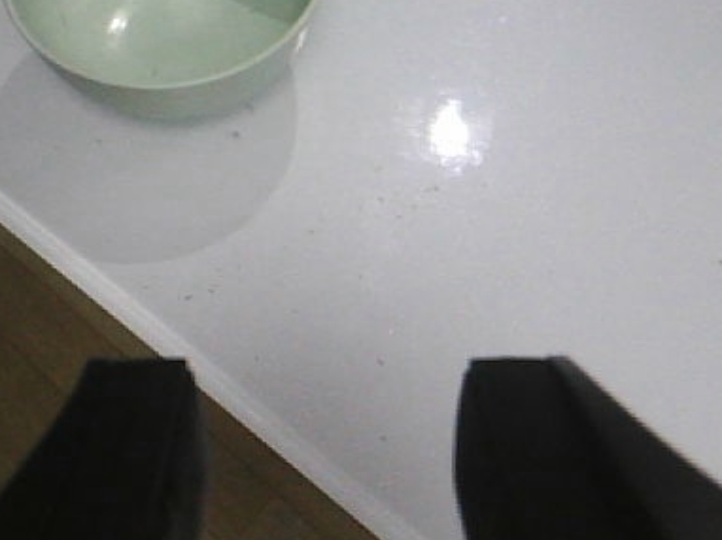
the spot at pixel [14, 229] camera distance: 38.3 centimetres
direct distance the spot at pixel [55, 170]–the spot at pixel [74, 227]: 2.9 centimetres
the spot at pixel [394, 505] distance from viewpoint: 34.6 centimetres
camera depth of the spot at pixel [382, 57]: 42.8 centimetres
depth at the spot at pixel [464, 165]: 40.7 centimetres
the spot at pixel [206, 365] depth value: 36.2 centimetres
